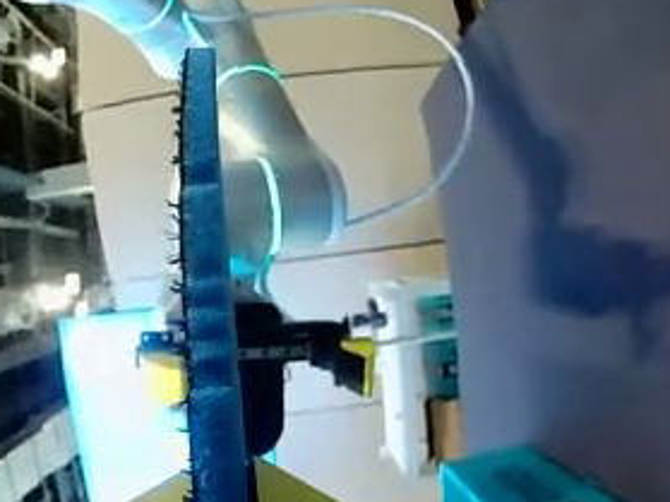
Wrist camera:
Prompt: From the camera, how far is the spot at pixel column 421, row 145?
Response: ~2.29 m

Prompt: What depth would a depth sensor at the camera report for the insole @ column 219, row 471?
Response: ~0.07 m

Prompt: Which one's nearer, the spot at pixel column 135, row 94 or the spot at pixel column 411, row 495?
Response: the spot at pixel column 135, row 94

Prompt: Give me the range from the camera to the spot at pixel column 455, row 63.
Response: ~0.84 m

Prompt: For this image, determine the depth of the spot at pixel column 265, row 27.
Response: ~2.13 m

Prompt: How far does the camera sit from the spot at pixel column 332, row 272?
Response: ~2.33 m

Prompt: what is distance of the spot at pixel column 126, row 315 to the camera
Response: ~1.46 m

